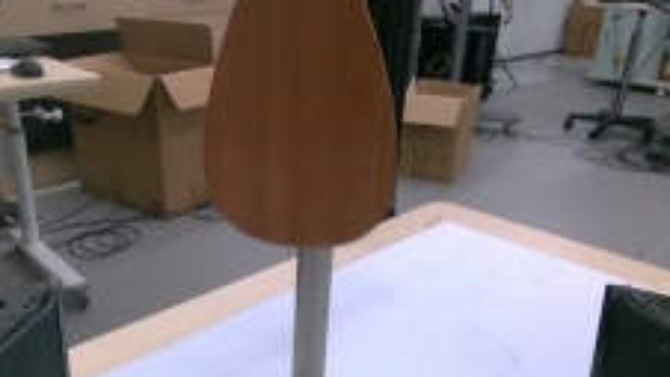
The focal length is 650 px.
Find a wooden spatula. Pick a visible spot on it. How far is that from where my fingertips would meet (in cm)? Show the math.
Where the fingertips would meet: pixel (319, 327), depth ≈ 11.4 cm
Wooden spatula: pixel (300, 114), depth ≈ 24.4 cm
Ahead = object depth - fingertip depth = 24.4 - 11.4 = 13.0 cm
Right of the fingertips ≈ 0.4 cm
Down from the fingertips ≈ -7.2 cm
Straight-line distance = √(ahead² + right² + down²) = √(13.0² + 0.4² + (-7.2)²) = 14.9 cm
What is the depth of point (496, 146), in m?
3.505
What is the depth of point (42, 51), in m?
1.822
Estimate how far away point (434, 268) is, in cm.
64.7
